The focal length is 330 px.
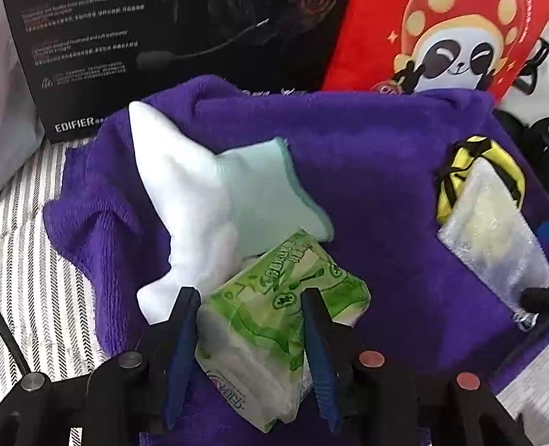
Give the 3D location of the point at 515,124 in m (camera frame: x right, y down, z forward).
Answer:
(0.287, -0.111, 0.300)

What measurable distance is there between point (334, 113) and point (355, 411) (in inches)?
7.71

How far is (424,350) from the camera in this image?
16.7 cm

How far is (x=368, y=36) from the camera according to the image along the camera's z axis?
0.201m

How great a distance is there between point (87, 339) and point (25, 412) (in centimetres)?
10.5

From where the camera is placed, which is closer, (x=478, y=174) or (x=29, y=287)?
(x=29, y=287)

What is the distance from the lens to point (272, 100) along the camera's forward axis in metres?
0.202

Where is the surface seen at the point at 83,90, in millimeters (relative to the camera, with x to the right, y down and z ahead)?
(-120, -84, 171)

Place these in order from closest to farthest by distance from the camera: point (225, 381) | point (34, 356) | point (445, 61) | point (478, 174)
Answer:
point (225, 381) < point (34, 356) < point (478, 174) < point (445, 61)

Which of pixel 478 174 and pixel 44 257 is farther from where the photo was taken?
pixel 478 174

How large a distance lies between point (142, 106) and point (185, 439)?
0.156 m

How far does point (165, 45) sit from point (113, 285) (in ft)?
0.458

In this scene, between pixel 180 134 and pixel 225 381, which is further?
pixel 180 134

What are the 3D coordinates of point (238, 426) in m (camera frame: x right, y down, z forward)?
(-0.015, 0.093, 0.129)

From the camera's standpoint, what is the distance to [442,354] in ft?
0.547

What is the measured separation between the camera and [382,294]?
0.595 feet

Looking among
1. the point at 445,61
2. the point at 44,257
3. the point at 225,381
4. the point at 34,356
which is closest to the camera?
the point at 225,381

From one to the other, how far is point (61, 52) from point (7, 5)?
0.156ft

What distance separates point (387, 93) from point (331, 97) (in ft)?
0.179

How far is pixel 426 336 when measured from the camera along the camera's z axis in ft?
0.563

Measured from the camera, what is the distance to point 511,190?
0.222 m

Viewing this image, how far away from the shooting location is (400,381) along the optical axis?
2.69 inches

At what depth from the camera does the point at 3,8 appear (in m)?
0.111
